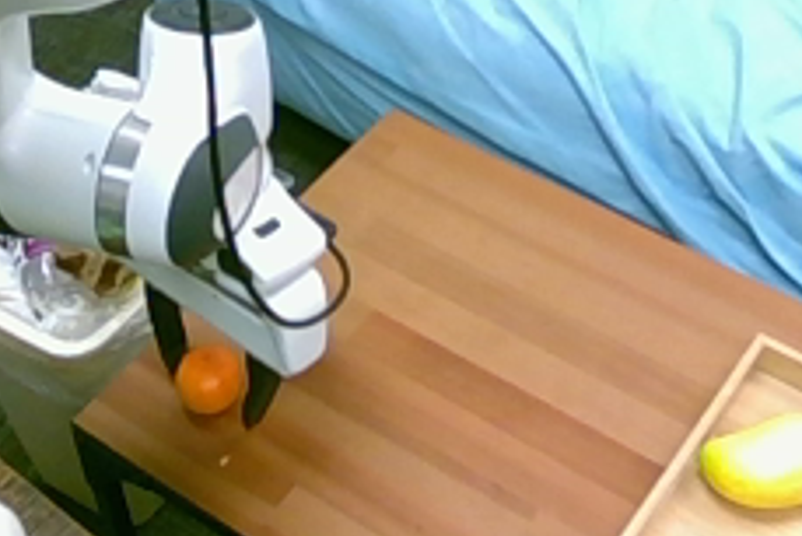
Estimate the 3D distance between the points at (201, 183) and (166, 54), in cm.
9.5
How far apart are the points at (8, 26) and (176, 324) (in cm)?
42.1
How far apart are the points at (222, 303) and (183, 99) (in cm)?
20.9
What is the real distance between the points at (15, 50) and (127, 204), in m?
0.12
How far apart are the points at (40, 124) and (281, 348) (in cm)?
24.9
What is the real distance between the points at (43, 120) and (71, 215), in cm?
6.0
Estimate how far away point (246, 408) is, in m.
1.08
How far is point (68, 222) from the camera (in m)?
0.86
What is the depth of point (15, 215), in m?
0.86
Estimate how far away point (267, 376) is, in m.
1.06
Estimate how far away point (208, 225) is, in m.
0.85
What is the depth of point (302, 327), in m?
0.98
